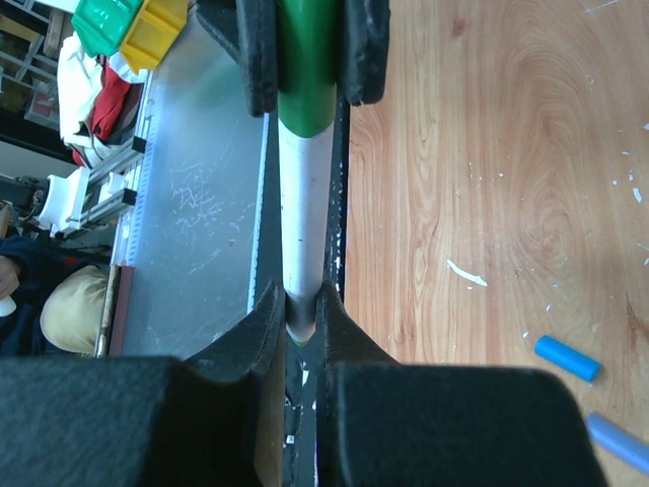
Give the depth of the spot at pixel (x=359, y=287) relative to the camera. about 33.8 cm
Find the distance between the spot at pixel (x=392, y=31) and the camera. about 38.2 cm
How far away does the spot at pixel (x=407, y=353) sit from the point where this was shot? about 29.3 cm
